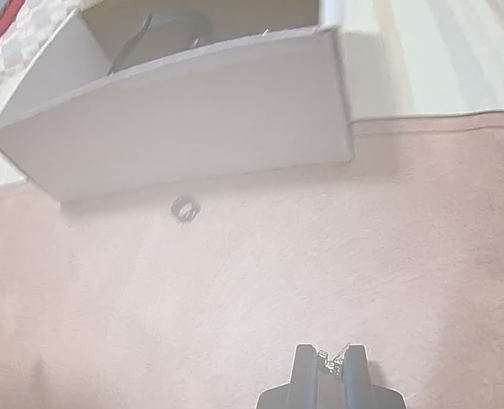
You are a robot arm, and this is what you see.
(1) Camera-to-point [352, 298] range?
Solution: 0.137 m
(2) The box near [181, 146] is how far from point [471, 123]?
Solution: 0.138 m
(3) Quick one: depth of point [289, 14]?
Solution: 0.230 m
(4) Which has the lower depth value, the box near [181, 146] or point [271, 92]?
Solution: point [271, 92]
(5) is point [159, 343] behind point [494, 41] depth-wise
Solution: no
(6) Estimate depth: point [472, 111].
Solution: 0.169 m
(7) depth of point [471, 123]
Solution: 0.165 m
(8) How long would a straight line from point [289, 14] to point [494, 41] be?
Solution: 0.131 m
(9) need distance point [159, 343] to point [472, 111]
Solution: 0.184 m
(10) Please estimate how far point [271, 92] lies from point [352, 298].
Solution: 0.084 m
